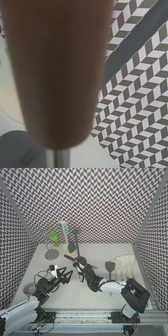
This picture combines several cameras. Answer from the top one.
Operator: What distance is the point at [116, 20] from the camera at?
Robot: 47.0 cm.
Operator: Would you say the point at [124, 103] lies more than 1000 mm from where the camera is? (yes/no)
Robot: No.
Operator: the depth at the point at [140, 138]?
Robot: 49.6 cm.
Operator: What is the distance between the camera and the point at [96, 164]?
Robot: 48.1 cm.
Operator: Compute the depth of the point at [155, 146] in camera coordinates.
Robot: 48.9 cm.
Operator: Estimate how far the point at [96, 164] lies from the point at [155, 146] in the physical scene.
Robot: 17.4 cm.
